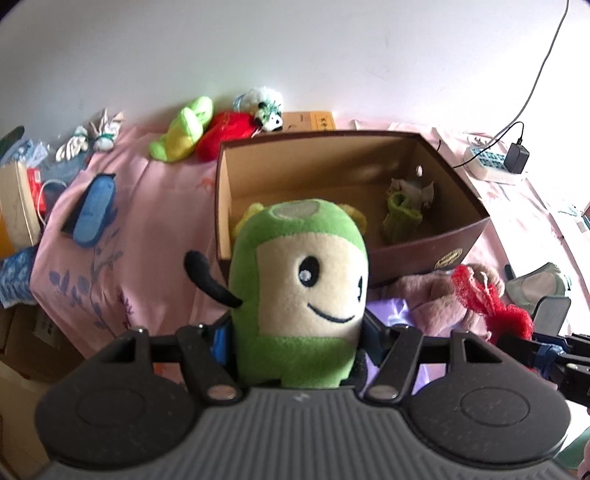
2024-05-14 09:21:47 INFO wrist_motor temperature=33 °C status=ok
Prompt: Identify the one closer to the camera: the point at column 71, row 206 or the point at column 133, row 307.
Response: the point at column 133, row 307

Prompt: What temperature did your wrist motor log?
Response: 33 °C

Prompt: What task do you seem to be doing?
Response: Putting plush toys into a box

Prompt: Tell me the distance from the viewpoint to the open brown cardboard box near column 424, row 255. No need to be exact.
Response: 282 mm

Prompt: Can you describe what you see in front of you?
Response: A black gripper is holding a smiling green plush toy in front of an open brown box, on a surface covered with pink cloth and scattered with other soft toys.

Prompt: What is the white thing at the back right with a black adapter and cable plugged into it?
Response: A power strip

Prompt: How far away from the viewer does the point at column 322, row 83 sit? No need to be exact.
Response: 568 mm

